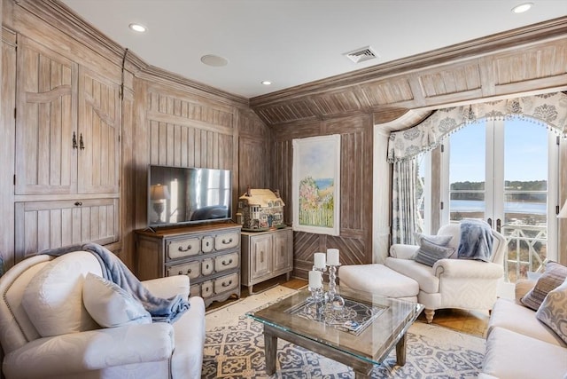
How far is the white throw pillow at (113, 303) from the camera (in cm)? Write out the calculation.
Endpoints: (88, 272), (150, 323)
Actual size ≈ 42.8 cm
Size in the image = √((150 - 88)² + (323 - 272)²) = 80 px
Focal length ≈ 290 px
Depth = focal length × actual size / size in the image = 290 × 42.8 / 80 = 155.2 cm
